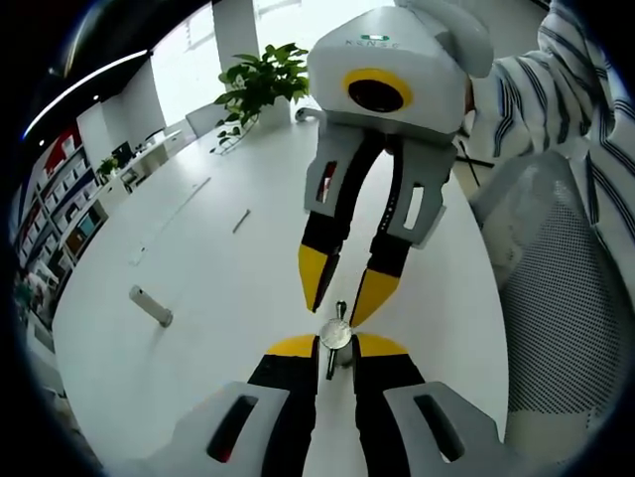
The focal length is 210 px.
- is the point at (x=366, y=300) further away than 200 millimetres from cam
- No.
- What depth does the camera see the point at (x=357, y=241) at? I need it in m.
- Somewhere near 0.25 metres.
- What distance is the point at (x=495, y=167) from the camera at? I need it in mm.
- I'd estimate 236 millimetres.
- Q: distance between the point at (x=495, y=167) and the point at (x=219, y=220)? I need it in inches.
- About 18 inches, straight-line.
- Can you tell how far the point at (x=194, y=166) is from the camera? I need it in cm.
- Close to 57 centimetres.
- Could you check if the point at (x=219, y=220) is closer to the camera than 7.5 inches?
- No.
